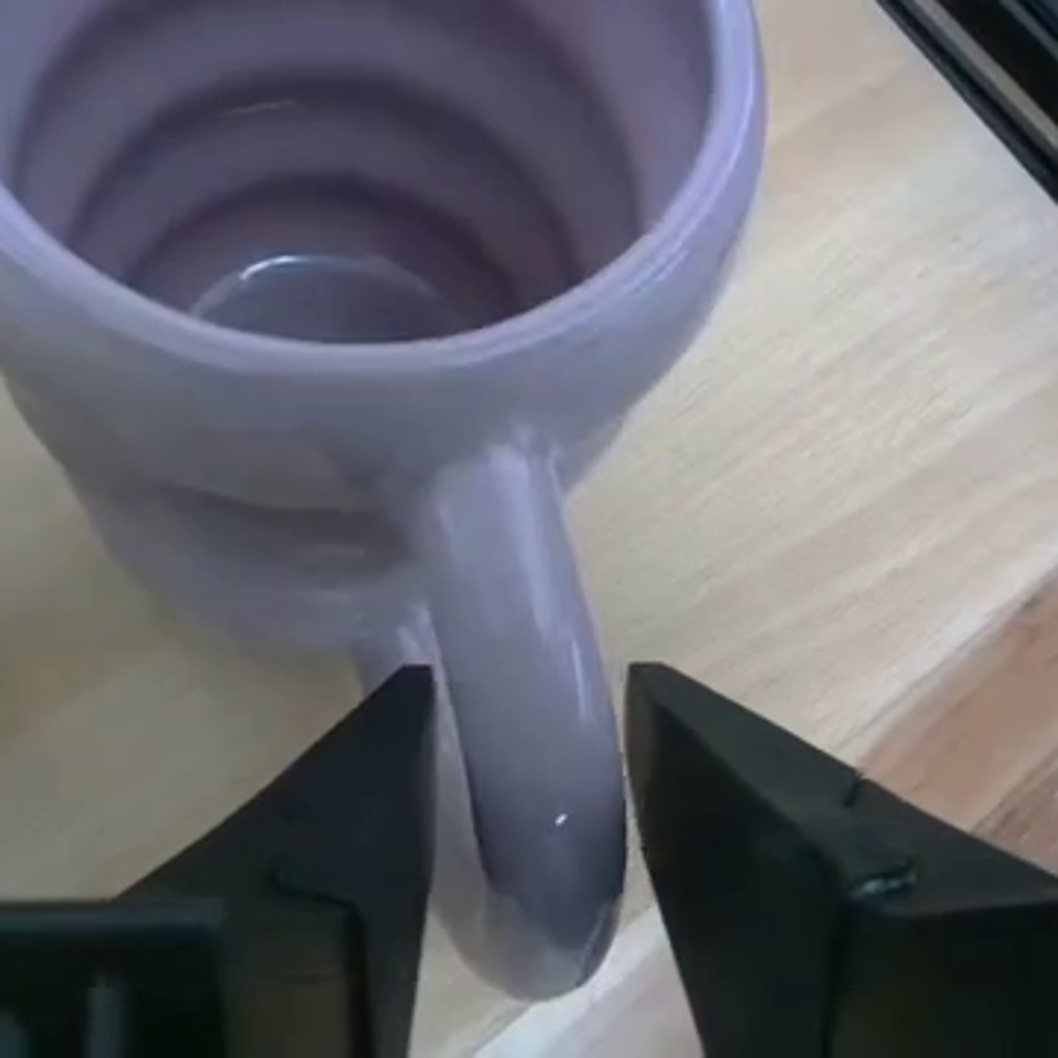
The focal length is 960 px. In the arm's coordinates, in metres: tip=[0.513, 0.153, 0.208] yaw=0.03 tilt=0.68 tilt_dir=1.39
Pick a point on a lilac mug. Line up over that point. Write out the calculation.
Lilac mug: pixel (327, 233)
Going straight down, the gripper lands at: (531, 695)
Offset right in the picture ~ -0.025 m
Offset up in the picture ~ 0.079 m
Picture right, in the arm's axes = (cos(yaw), sin(yaw)) = (cos(0.03), sin(0.03)) = (1.000, 0.030)
Picture up, in the arm's axes = (-sin(yaw), cos(yaw)) = (-0.030, 1.000)
Move = offset right * picture right + offset up * picture up = -0.025 * (1.000, 0.030) + 0.079 * (-0.030, 1.000) = (-0.027, 0.078) m
New position = tip + move = (0.513, 0.153) + (-0.027, 0.078) = (0.486, 0.231) m
Length of the move = sqrt((-0.027)**2 + 0.078**2) = 0.083 m
Lined up before moving (within 0.02 m)? 0.083 >= 0.02, so no
